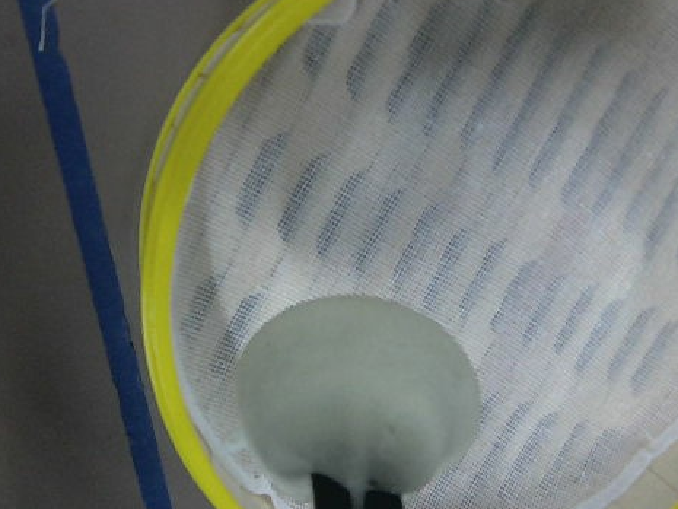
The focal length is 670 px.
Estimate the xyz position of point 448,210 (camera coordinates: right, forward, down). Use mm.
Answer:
(38, 236, -15)

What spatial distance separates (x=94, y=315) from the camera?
9.21 inches

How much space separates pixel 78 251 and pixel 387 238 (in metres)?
0.106

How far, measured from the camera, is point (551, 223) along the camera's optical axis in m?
0.247

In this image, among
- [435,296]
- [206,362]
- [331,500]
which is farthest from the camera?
[435,296]

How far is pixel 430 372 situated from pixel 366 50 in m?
0.112

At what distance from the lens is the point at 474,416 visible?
0.159 metres

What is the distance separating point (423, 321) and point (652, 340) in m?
0.154

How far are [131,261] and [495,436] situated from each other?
6.08 inches

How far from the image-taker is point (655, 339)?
270 mm

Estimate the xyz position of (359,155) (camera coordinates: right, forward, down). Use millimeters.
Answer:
(7, 224, -33)

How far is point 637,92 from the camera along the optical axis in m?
0.240

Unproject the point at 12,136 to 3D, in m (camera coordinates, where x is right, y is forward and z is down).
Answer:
(-0.105, 0.212, -0.038)

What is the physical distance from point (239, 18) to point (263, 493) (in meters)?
0.154

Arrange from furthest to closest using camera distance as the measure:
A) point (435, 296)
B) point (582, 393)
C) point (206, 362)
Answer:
point (582, 393) → point (435, 296) → point (206, 362)

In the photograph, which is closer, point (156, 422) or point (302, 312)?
point (302, 312)

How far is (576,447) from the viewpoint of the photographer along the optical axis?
0.279m

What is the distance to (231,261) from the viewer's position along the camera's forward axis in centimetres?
22.1

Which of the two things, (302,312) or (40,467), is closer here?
(302,312)

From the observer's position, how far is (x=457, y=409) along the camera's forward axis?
0.151 m

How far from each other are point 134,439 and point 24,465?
0.135 feet

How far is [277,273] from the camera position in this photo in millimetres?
227

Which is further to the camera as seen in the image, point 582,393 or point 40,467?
point 582,393
